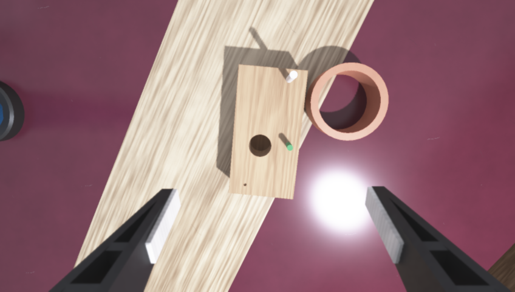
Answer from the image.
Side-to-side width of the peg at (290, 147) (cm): 0.7
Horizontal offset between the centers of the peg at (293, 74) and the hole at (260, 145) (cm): 8.8
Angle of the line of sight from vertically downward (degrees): 9
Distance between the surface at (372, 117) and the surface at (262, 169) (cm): 15.5
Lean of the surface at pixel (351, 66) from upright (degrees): 90
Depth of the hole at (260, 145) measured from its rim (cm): 4.4
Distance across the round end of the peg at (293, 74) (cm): 0.7
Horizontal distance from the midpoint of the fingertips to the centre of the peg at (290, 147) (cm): 3.3
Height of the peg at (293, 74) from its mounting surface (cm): 5.9
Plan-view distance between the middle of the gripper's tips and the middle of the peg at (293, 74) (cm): 6.3
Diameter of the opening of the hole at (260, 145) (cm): 2.8
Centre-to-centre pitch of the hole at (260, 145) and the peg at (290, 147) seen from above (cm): 3.6
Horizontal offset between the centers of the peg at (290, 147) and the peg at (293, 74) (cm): 7.9
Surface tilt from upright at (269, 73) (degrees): 90
